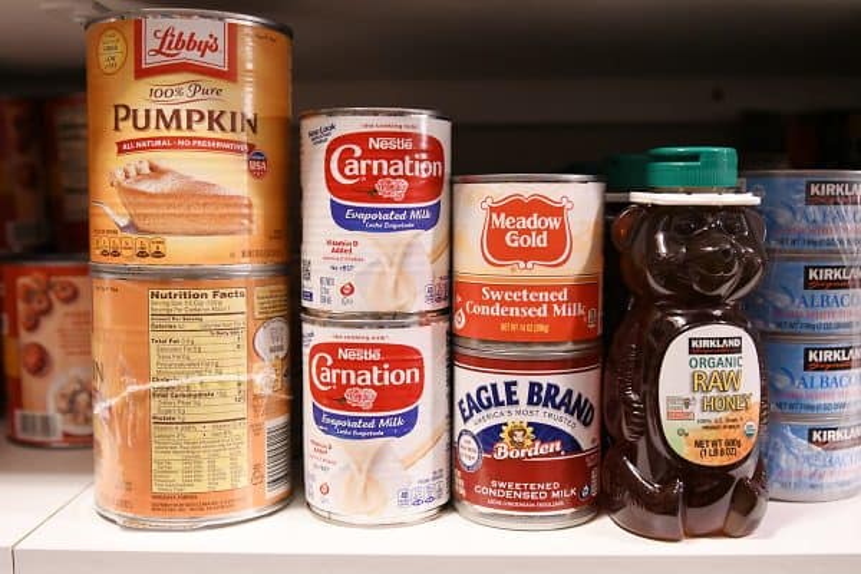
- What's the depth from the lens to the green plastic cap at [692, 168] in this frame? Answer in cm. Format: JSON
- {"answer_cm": 64.3}
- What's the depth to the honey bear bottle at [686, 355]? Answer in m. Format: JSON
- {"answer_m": 0.640}
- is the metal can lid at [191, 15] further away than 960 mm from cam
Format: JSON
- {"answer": false}
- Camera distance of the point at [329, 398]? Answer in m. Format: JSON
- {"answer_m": 0.670}
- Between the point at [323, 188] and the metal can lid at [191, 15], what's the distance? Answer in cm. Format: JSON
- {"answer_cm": 10.7}
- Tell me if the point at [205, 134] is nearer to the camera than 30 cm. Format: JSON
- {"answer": false}
